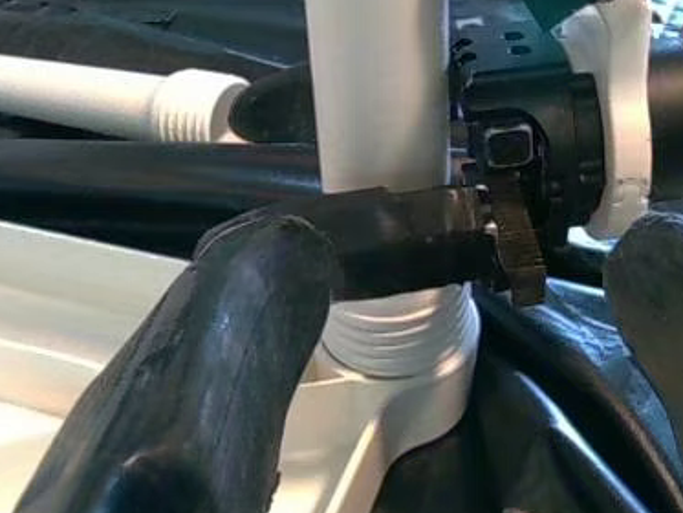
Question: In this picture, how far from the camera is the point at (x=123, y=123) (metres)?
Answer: 0.341

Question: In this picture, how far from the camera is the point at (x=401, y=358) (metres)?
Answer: 0.203

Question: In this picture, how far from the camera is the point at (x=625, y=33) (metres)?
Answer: 0.161

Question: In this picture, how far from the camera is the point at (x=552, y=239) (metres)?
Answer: 0.188

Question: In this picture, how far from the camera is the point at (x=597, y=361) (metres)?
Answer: 0.231

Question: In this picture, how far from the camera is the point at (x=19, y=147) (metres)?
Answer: 0.333

